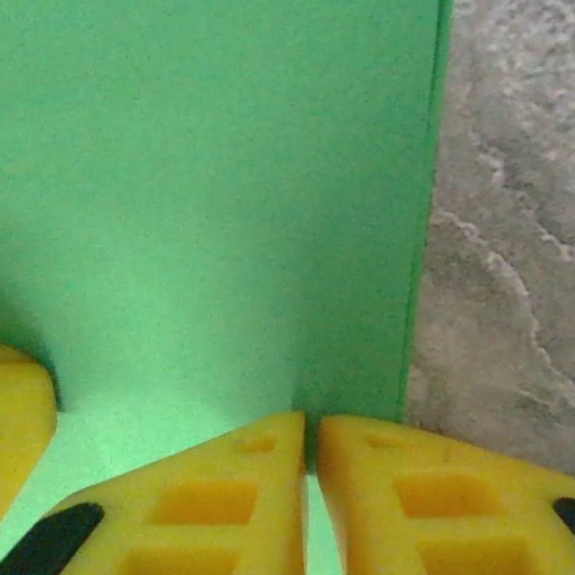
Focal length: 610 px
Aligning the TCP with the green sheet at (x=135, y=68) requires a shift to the left.
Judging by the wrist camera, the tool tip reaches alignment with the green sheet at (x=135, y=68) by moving up.
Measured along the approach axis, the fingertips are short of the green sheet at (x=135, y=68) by 0.7 cm.
